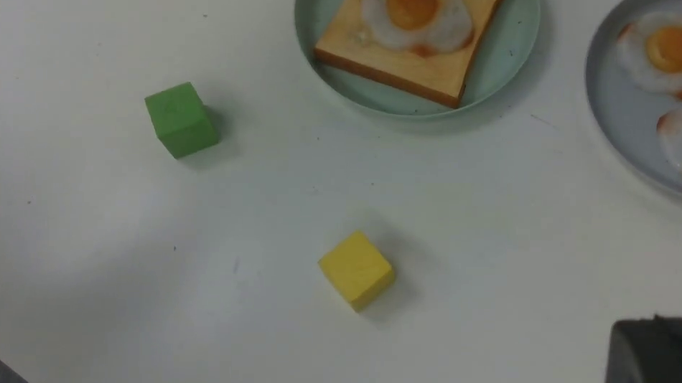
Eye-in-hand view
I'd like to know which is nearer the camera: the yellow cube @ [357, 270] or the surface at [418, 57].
The yellow cube @ [357, 270]
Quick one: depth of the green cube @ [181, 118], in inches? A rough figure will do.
19 in
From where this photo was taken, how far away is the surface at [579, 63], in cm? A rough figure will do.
52 cm
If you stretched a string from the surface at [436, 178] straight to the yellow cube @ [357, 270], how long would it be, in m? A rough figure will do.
0.11 m
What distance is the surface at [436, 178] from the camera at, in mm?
490 mm
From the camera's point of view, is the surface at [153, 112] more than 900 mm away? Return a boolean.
False
